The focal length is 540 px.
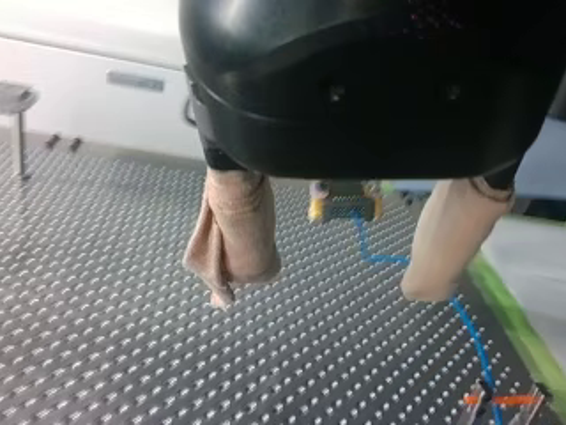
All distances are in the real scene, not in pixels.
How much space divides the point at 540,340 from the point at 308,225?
0.990 ft

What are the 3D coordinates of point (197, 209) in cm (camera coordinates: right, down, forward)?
(-10.6, -0.3, 67.3)

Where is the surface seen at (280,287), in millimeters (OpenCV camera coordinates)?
(-3, 77, 550)

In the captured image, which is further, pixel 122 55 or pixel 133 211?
pixel 122 55

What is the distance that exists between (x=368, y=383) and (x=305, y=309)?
0.106 m

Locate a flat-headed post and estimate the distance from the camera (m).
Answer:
[18, 117], 0.611 m

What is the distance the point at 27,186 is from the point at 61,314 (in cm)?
24.5

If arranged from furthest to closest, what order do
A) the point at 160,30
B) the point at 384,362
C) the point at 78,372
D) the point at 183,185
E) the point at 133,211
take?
the point at 160,30 > the point at 183,185 > the point at 133,211 > the point at 384,362 > the point at 78,372

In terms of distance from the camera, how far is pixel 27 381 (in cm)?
38.5

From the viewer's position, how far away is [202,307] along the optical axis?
1.640 ft

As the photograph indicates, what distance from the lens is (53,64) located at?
1.164m

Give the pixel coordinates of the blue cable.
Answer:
(379, 257)

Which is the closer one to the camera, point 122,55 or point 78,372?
point 78,372

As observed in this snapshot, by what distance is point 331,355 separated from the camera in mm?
469

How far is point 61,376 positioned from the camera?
395mm

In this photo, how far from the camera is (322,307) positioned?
1.758 feet

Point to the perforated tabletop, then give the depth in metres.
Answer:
(69, 293), 0.481 metres

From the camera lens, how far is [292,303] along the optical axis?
52.9 cm

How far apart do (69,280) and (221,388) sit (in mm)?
183

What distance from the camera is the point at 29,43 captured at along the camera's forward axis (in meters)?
1.146
